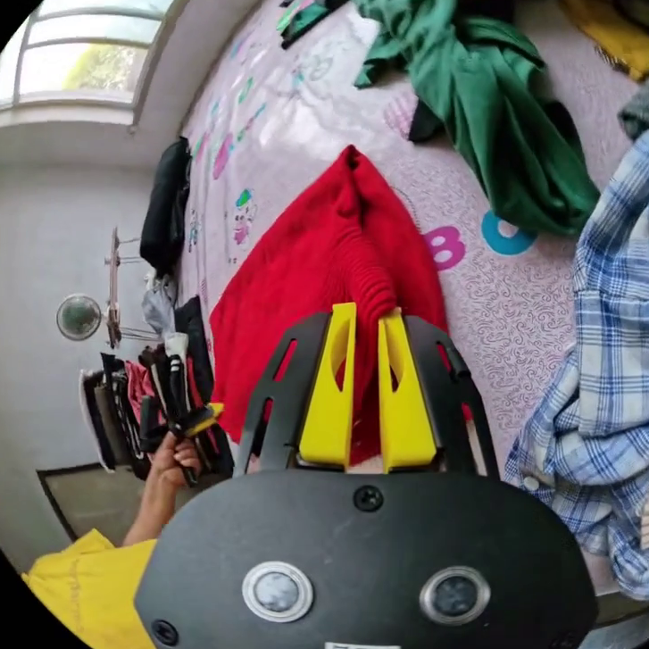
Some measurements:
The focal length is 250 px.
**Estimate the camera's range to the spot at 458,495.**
4.3 cm

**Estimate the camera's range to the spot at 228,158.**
55.2 cm

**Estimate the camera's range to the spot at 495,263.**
16.3 cm

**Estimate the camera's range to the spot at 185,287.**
81.4 cm

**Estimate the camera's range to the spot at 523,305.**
15.0 cm

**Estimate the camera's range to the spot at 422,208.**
20.5 cm

